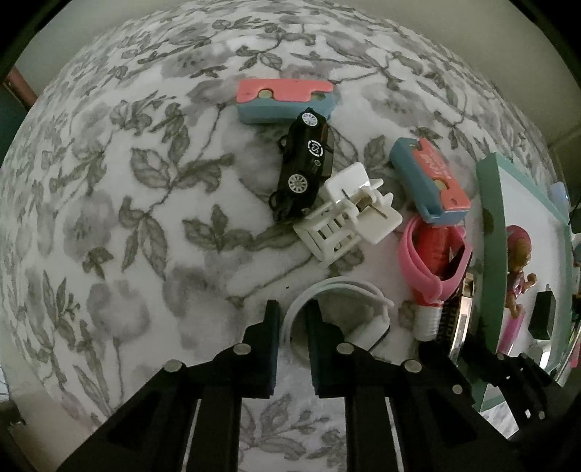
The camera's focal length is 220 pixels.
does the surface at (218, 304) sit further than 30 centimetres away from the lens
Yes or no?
No
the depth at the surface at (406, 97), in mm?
156
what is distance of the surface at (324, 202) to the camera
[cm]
10.8
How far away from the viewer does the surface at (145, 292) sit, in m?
0.120
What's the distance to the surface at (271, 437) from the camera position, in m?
0.110
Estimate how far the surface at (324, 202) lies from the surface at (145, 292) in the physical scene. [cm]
12.2
